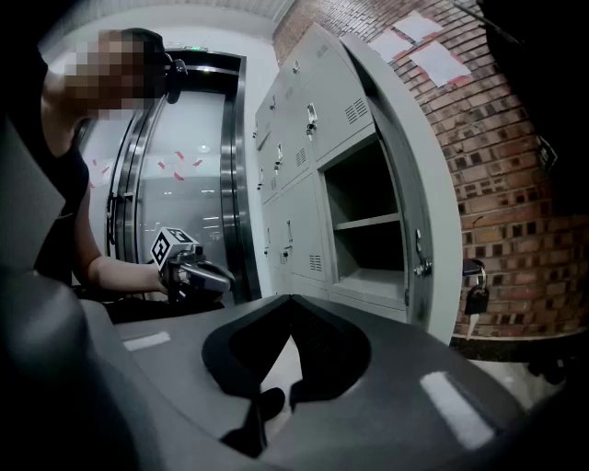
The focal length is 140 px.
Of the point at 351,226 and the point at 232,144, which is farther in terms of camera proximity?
the point at 232,144

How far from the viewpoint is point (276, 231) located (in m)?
0.795

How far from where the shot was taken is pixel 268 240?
35.18 inches

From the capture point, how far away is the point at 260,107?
854mm

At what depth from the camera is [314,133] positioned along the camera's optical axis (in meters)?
0.474

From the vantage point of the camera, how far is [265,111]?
80.1 cm

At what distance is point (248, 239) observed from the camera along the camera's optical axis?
0.902 meters

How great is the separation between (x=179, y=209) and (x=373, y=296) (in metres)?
1.236

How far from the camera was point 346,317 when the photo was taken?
0.241 ft

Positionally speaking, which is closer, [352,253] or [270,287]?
[352,253]

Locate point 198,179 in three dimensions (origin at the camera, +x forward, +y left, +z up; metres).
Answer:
(0.926, 0.760, 0.419)

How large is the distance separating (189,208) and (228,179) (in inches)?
15.03

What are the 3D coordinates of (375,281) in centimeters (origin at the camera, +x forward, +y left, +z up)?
(41.4, -27.1, -16.1)

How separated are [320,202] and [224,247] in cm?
82.4

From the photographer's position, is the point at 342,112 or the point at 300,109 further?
the point at 300,109

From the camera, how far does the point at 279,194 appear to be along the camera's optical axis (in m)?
0.737

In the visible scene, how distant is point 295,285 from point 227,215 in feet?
2.411
